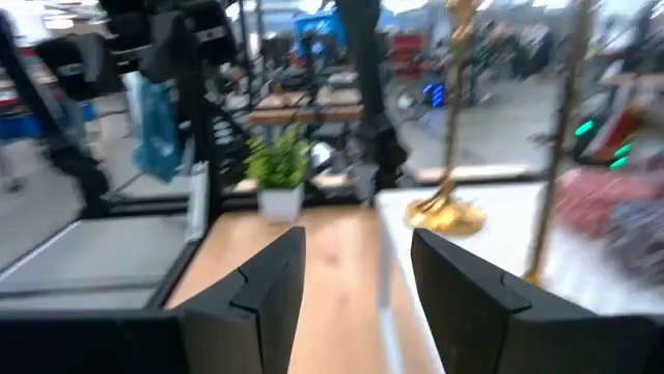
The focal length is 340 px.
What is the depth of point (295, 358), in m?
0.35
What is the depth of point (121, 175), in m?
3.33
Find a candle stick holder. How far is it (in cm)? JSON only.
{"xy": [448, 216], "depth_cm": 27.9}
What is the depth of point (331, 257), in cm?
52.3
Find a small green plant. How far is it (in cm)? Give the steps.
Position in the image: (275, 162)
Edges: (247, 157), (306, 157)
Span in the image = 306 - 247 = 59 px
Actual span ≈ 10.6 cm
Distance = focal length * actual span / span in the image = 340 * 10.6 / 59 = 61.1 cm
